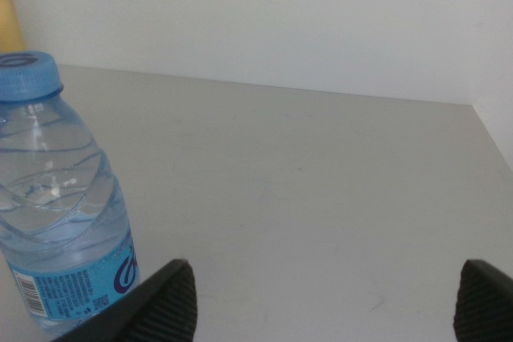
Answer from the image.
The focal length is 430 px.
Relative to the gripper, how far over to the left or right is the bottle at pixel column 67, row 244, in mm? Left: 123 mm.
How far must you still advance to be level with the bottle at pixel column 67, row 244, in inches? 3.4 in.
